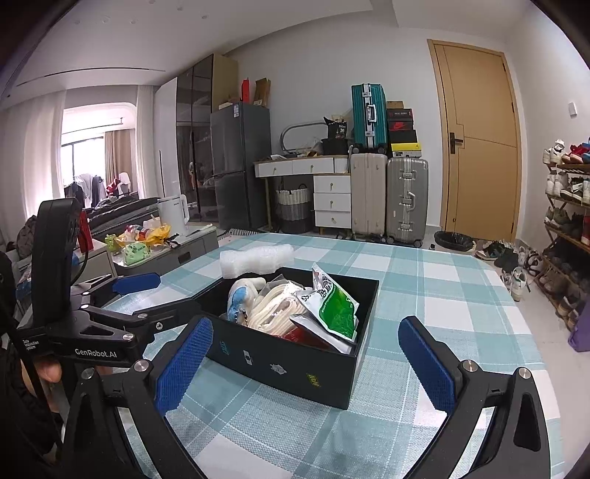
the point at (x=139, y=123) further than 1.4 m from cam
Yes.
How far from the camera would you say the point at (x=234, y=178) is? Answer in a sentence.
It's 2.28 m away.
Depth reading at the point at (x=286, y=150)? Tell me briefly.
Around 2.35 m.
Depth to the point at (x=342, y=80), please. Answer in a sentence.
It's about 1.84 m away.
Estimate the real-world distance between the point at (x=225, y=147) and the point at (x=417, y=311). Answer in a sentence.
It comes to 2.53 m.
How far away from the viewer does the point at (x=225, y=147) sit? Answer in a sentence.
It's 2.20 m away.
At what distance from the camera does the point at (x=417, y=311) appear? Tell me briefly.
0.29 m.
